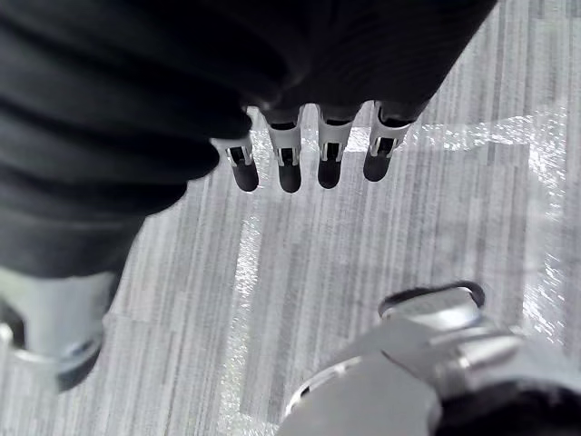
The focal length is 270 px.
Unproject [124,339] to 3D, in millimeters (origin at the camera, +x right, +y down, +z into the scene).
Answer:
(-407, 284, 704)

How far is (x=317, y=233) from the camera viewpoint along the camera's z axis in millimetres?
563

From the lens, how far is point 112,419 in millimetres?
705

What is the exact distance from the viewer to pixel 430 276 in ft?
1.616

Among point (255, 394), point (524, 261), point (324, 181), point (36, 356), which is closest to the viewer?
point (36, 356)

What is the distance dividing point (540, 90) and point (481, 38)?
0.141 meters

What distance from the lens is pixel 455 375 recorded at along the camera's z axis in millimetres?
161

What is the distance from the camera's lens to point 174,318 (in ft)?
2.169

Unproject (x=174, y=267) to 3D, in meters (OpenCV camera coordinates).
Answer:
(-0.266, 0.095, 0.672)

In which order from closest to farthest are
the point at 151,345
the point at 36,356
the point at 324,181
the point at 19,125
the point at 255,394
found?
the point at 19,125 < the point at 36,356 < the point at 324,181 < the point at 255,394 < the point at 151,345

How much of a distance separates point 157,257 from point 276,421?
0.461 m

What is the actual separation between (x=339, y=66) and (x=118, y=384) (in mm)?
890

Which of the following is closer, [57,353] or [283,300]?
[57,353]

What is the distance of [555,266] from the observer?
0.437 meters

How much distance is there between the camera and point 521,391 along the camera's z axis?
0.447 feet

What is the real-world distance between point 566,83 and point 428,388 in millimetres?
601

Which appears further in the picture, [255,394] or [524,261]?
[255,394]

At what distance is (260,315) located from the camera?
1.933 feet

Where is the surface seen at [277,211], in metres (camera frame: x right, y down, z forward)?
(-0.013, -0.038, 0.594)

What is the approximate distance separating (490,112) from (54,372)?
655 mm

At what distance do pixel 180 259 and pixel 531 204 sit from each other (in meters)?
0.709

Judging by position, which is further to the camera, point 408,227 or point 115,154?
point 408,227

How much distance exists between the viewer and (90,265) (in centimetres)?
8.5
